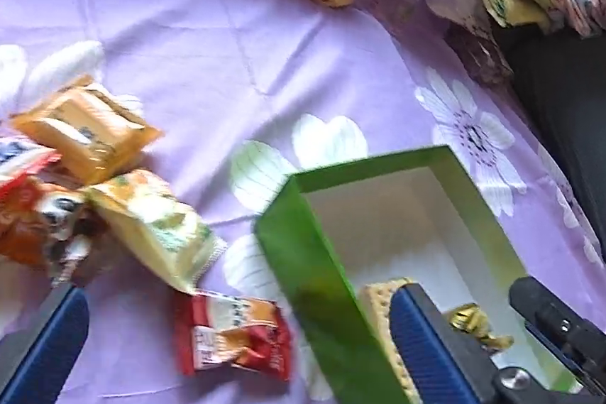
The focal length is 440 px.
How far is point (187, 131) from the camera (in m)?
0.364
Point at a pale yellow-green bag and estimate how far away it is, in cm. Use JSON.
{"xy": [157, 231], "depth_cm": 26.8}
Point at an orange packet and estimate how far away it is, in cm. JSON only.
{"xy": [86, 130], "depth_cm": 29.5}
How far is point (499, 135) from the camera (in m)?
0.602
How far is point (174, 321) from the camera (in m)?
0.268
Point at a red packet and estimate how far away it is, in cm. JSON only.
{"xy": [233, 334], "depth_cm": 26.4}
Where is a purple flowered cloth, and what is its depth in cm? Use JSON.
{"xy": [171, 28], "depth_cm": 42.8}
